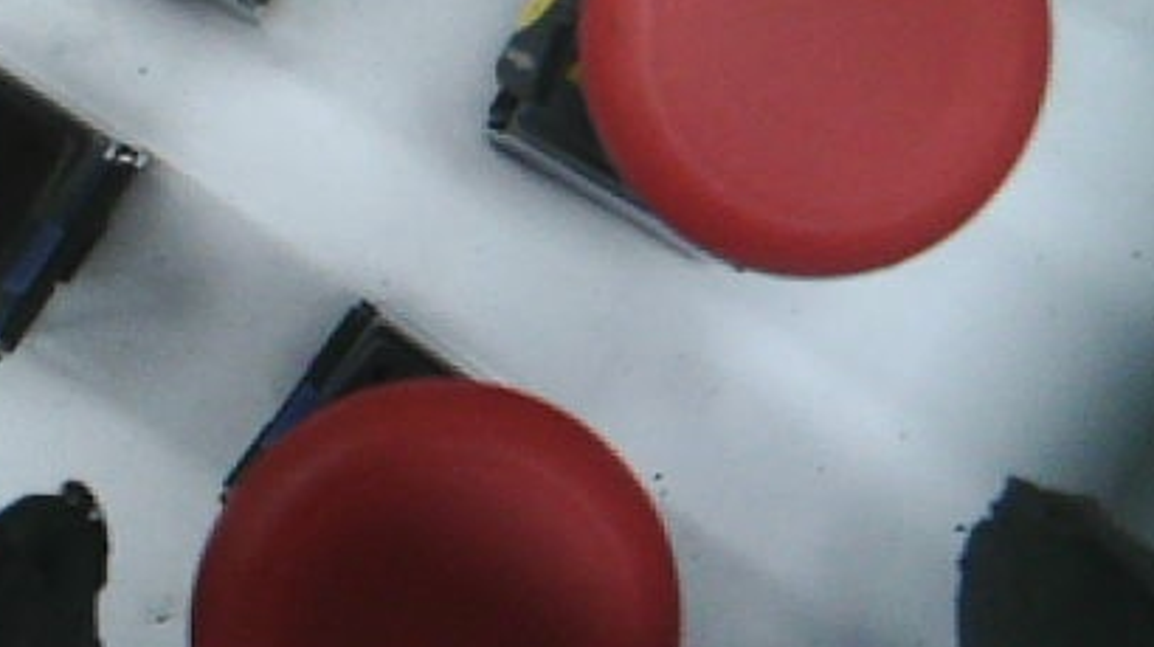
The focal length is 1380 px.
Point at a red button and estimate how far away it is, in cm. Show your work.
Pixel: (440, 606)
Edges: (192, 624), (676, 624)
Size in the image = 676 - 192 = 484 px
Real size ≈ 3.8 cm
Distance = focal length · real size / size in the image = 1380 · 3.8 / 484 = 10.8 cm
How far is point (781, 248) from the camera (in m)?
0.109
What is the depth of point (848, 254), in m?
0.110
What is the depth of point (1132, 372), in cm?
19.2
